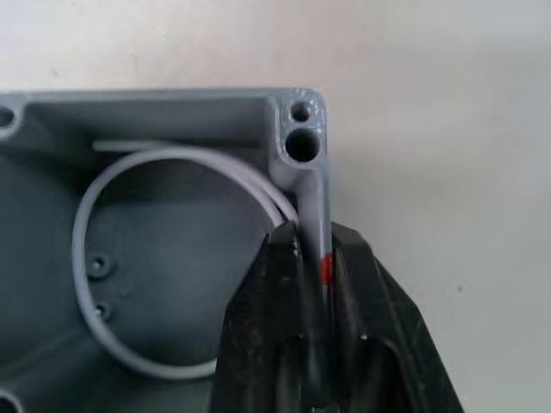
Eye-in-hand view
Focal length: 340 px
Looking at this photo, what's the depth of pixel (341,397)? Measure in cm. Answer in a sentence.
The distance between the lens and pixel (341,397) is 6.8 centimeters.
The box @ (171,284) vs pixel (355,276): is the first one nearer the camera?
No
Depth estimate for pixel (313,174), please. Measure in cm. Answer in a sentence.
Relative to the camera, pixel (313,174) sits at a depth of 7.4 centimeters.
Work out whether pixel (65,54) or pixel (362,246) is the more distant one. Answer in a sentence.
Between pixel (65,54) and pixel (362,246), the one lying at greater depth is pixel (65,54).
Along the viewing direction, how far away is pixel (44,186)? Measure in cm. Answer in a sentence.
The z-distance from the camera to pixel (44,186) is 9.2 centimeters.
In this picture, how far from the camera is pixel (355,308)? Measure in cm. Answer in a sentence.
Pixel (355,308) appears at a camera distance of 6.2 centimeters.
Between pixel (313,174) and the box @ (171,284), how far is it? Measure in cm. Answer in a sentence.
Measured point to point, the box @ (171,284) and pixel (313,174) are 5.8 centimeters apart.
